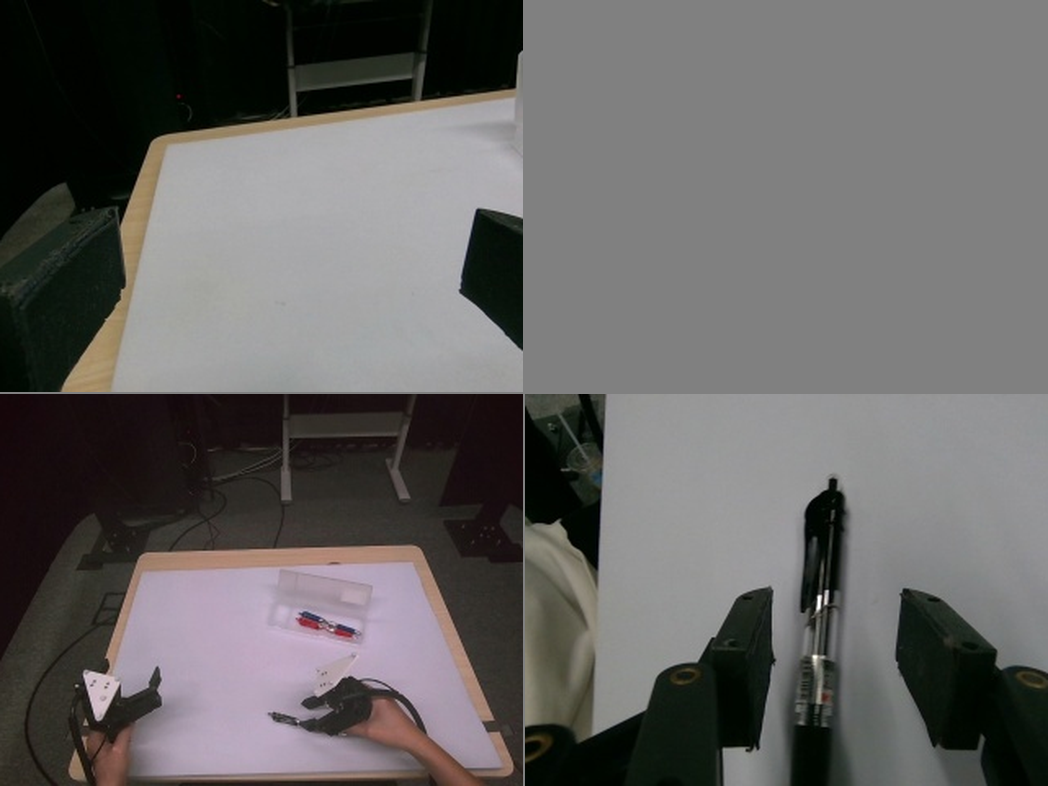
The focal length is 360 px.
which one closer to camera, the surface at (1001, 432) or the black pen at (819, 631)? The black pen at (819, 631) is nearer.
Estimate, in the real 3D scene, the distance from the surface at (620, 482) to the surface at (982, 562). It's about 6.4in.
What is the distance between the camera and the surface at (610, 617)? Maybe 5.7in.
How far away does the surface at (844, 739) sit from the point where this was shot? Around 4.5in.
Estimate depth: the surface at (982, 562). Approximately 5.1in.
What is the direct line distance between the black pen at (819, 631) and the surface at (610, 617)? Estimated: 3.3in.
what depth is the surface at (620, 482) at Maybe 6.8in.
